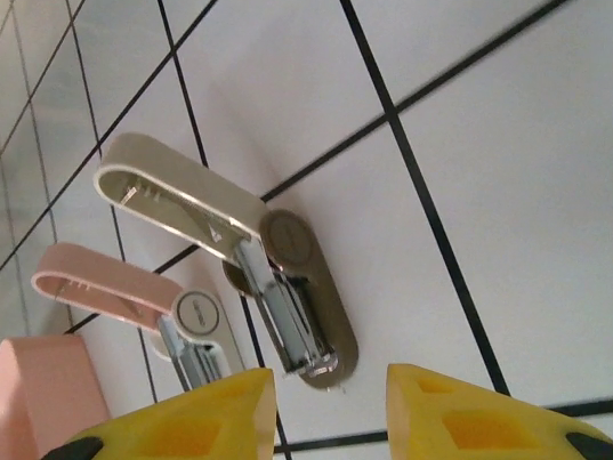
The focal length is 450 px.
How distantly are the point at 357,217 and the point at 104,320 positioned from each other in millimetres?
217

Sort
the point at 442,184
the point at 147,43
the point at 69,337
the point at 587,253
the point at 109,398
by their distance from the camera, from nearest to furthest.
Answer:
1. the point at 587,253
2. the point at 442,184
3. the point at 147,43
4. the point at 109,398
5. the point at 69,337

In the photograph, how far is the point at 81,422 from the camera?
0.286 meters

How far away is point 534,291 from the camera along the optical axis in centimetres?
12.2

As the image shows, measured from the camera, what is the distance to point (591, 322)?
0.369 feet

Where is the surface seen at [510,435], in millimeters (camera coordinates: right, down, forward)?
(30, 30, 65)

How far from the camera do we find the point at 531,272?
0.122m

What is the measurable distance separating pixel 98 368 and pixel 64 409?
0.109 ft

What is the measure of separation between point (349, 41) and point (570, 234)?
0.098 metres

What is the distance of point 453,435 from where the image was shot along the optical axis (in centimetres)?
7.2

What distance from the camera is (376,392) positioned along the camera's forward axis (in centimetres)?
15.8

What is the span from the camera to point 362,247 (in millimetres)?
160

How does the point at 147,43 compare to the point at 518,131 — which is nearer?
the point at 518,131

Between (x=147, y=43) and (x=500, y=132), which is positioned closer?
(x=500, y=132)

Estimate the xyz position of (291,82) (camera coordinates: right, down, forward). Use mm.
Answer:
(-6, -59, 179)

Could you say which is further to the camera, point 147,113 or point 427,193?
point 147,113

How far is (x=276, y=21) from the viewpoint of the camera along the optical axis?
0.603ft

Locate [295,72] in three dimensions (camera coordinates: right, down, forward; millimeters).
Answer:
(-4, -63, 178)

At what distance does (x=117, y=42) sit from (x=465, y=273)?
0.252 meters

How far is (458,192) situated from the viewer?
0.135 m

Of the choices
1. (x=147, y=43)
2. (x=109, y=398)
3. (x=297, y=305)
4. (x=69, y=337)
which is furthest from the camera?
(x=69, y=337)

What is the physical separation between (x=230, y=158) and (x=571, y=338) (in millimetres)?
152

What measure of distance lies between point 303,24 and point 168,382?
197 mm
